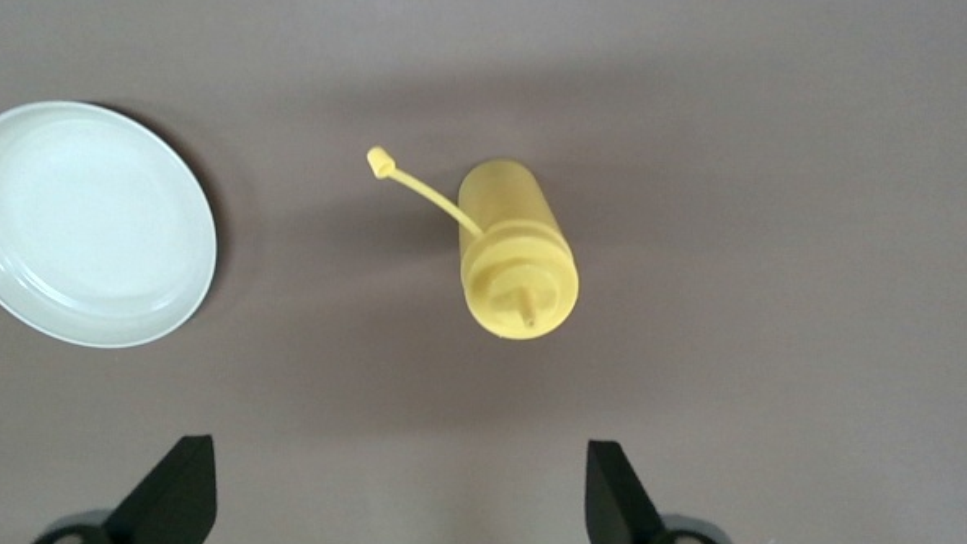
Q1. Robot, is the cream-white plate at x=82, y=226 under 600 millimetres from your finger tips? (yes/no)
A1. Yes

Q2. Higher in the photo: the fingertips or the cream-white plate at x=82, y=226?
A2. The cream-white plate at x=82, y=226 is higher in the photo.

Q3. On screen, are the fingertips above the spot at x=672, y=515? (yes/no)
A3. Yes.

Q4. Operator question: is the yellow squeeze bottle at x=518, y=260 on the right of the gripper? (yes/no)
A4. Yes

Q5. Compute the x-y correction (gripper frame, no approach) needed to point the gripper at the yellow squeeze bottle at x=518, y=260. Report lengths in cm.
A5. Move the gripper 4.9 centimetres right and 2.0 centimetres up.

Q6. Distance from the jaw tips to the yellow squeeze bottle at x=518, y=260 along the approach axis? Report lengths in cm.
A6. Close to 17.1 centimetres.

